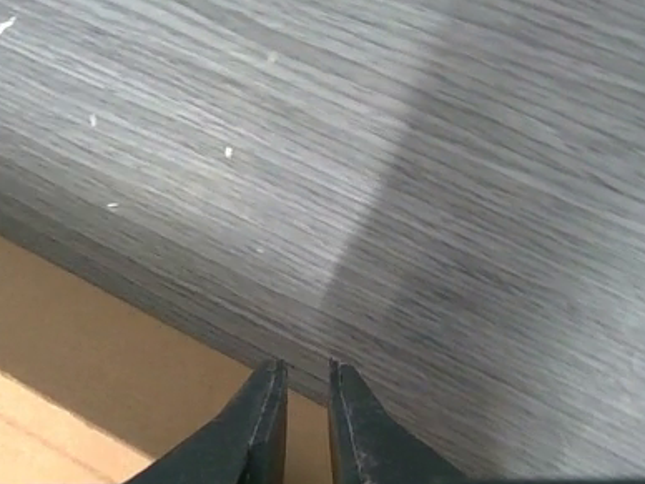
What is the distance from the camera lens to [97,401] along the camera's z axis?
0.496ft

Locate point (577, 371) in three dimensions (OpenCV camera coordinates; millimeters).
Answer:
(64, 33, 163)

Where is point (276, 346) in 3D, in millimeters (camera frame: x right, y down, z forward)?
(-13, 31, 189)

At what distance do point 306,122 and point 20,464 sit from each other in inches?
4.43

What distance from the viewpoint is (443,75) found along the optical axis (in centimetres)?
15.5

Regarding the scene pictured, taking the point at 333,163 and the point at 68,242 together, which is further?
the point at 68,242

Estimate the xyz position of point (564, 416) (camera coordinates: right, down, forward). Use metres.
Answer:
(0.063, 0.046, 0.168)

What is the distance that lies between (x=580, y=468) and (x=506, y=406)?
2.6 centimetres

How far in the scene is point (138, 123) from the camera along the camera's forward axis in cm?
18.4

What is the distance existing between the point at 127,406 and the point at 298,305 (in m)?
0.054

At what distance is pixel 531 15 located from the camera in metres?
0.147

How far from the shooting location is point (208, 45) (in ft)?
0.563

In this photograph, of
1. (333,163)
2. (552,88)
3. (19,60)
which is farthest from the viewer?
(19,60)

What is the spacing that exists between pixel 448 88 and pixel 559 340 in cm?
6.8

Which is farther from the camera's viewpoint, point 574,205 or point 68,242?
point 68,242

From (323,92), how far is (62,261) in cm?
10.2

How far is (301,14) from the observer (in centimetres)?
16.2

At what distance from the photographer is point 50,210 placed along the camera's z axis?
20.2 cm

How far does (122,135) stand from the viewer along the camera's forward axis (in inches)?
7.35

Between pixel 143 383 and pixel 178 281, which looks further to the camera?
pixel 178 281

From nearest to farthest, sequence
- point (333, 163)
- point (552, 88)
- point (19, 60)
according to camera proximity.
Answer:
point (552, 88)
point (333, 163)
point (19, 60)

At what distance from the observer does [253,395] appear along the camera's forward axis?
0.387ft
